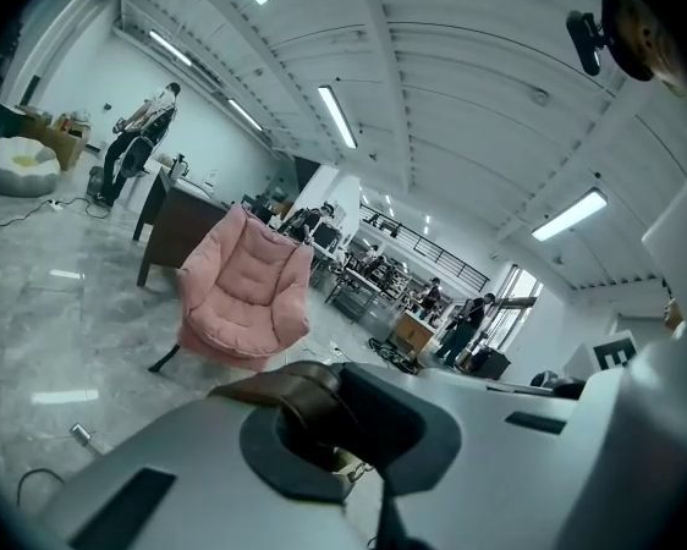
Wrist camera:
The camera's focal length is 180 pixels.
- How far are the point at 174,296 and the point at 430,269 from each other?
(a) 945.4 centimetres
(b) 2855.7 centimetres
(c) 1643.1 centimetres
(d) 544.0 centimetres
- d
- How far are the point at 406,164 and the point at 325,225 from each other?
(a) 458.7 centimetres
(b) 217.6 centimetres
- b
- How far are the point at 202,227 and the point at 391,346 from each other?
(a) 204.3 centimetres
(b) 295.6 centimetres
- b
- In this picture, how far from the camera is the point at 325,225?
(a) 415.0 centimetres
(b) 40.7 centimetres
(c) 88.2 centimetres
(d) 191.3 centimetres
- a
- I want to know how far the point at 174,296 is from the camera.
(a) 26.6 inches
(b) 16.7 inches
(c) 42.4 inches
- c
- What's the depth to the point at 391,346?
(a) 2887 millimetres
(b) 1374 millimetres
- a
